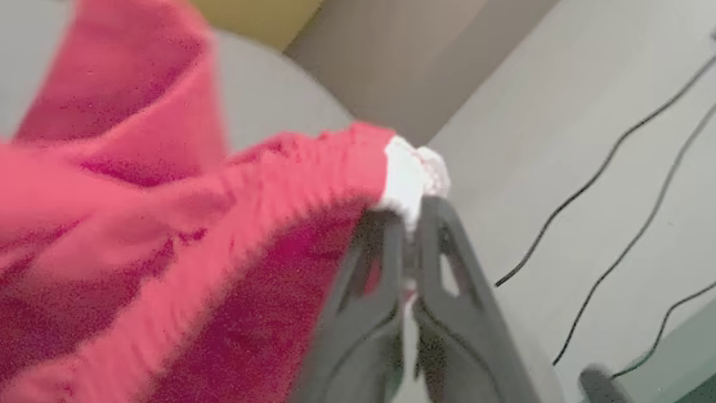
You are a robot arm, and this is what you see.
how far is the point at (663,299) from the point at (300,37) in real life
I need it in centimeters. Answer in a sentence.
I get 71.5 centimeters.
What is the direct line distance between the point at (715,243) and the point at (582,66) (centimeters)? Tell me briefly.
roughly 35.7 centimeters
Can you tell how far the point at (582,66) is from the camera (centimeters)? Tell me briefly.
Approximately 102.9 centimeters.
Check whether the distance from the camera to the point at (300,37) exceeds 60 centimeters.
Yes
